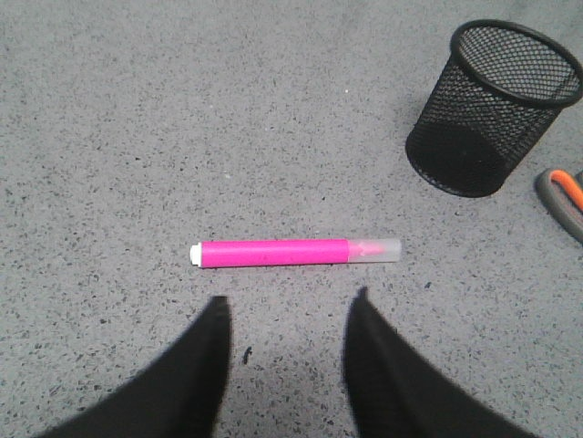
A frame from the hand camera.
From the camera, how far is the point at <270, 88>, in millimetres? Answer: Approx. 388 millimetres
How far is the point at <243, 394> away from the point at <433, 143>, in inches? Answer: Approx. 8.5 inches
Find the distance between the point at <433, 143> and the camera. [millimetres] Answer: Approx. 332 millimetres
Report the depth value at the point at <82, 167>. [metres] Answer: Approx. 0.307 metres
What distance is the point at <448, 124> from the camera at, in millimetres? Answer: Approx. 311 millimetres
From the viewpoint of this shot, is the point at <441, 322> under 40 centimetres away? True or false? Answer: True
